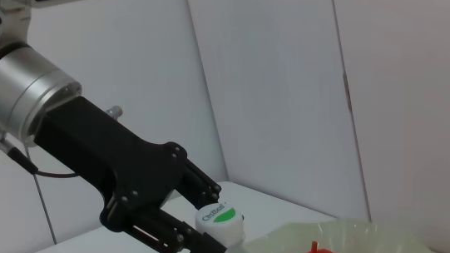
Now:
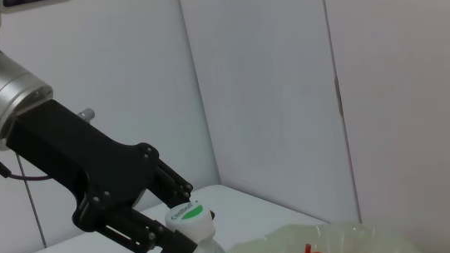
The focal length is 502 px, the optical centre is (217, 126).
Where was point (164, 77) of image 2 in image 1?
[171, 75]
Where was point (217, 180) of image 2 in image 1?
[225, 176]
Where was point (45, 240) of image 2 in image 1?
[55, 236]
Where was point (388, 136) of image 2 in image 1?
[397, 131]
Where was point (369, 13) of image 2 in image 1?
[378, 9]
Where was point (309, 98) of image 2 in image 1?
[317, 94]
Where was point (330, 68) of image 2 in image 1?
[338, 64]
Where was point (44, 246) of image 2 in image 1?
[54, 243]
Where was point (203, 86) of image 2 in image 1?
[210, 84]
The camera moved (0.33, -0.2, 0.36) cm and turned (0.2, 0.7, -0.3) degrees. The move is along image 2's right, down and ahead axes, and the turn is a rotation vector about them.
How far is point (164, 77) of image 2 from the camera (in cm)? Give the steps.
Match in image 1: (171, 75)
Lens distortion: small
Corrected for the turn = (171, 75) rotated by (-0.2, -0.7, 0.3) degrees = (165, 76)
Shift in x = 165 - 164 = 1 px, too small to triangulate
Depth by eye: about 92.8 cm
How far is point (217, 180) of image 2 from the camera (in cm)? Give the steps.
Match in image 1: (225, 176)
Lens distortion: small
Corrected for the turn = (225, 176) rotated by (-0.2, -0.7, 0.3) degrees = (219, 178)
Shift in x = 219 - 217 = 2 px, too small to triangulate
Depth by eye: about 100.5 cm
